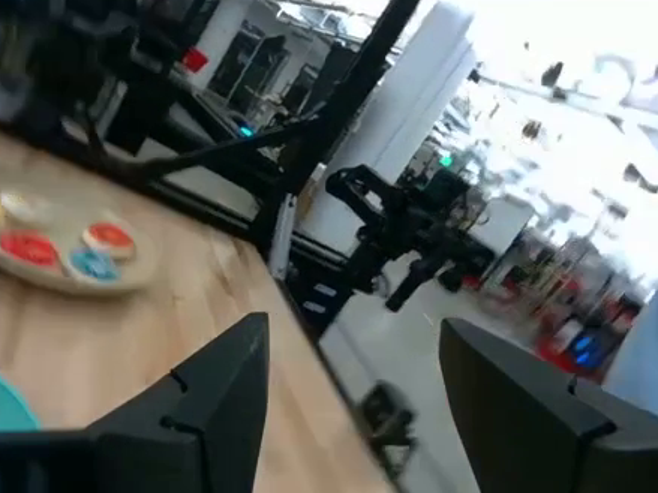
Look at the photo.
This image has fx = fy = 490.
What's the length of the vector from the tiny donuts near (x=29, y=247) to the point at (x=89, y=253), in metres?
0.059
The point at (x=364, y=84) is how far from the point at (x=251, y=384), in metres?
0.698
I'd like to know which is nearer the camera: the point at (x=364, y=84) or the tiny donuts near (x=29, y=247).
tiny donuts near (x=29, y=247)
